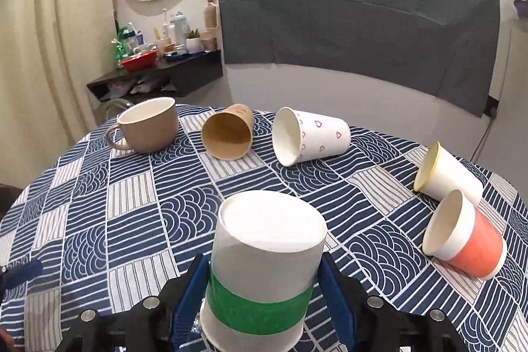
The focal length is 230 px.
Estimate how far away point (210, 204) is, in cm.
25.3
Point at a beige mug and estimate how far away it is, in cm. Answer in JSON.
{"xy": [147, 125], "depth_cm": 29.1}
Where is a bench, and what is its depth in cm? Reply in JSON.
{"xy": [142, 192], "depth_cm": 27.0}
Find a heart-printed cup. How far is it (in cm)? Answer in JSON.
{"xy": [311, 136], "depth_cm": 25.3}
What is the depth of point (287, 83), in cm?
85.3
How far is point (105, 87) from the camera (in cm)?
89.4
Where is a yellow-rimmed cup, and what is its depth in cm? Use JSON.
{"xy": [448, 175], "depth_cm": 20.2}
